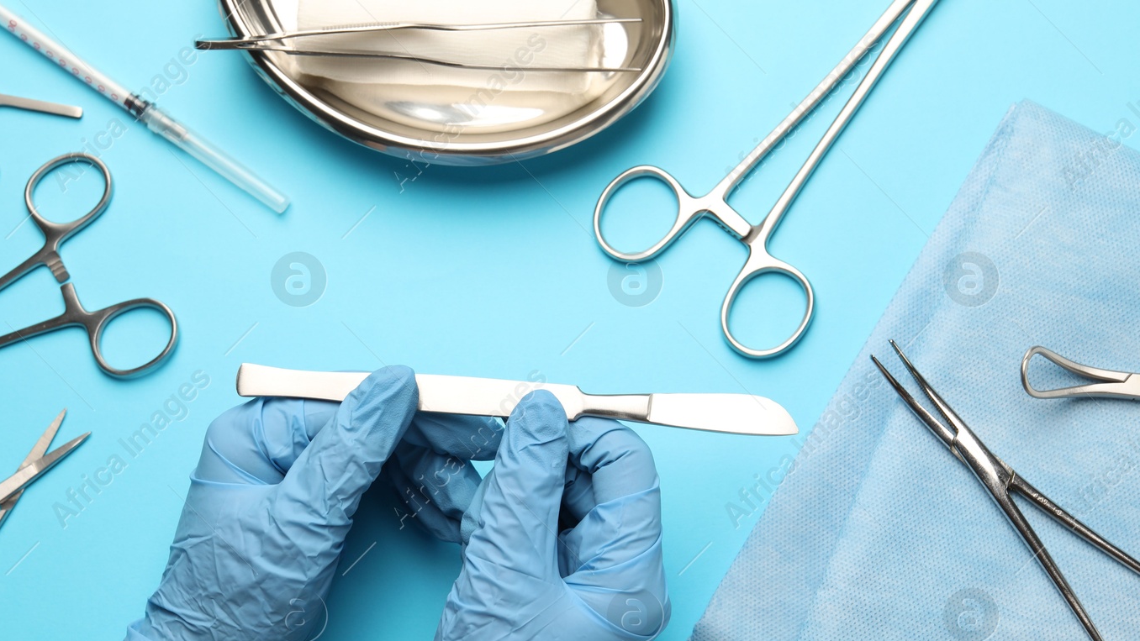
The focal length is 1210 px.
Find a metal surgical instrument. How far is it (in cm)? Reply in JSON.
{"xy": [509, 396], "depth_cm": 36.6}
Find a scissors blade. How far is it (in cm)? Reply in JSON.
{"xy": [29, 461], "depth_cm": 41.8}
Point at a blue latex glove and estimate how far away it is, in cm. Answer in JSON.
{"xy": [270, 560], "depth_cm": 36.9}
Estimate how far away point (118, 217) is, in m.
0.426
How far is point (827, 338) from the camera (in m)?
0.408
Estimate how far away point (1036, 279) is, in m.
0.376
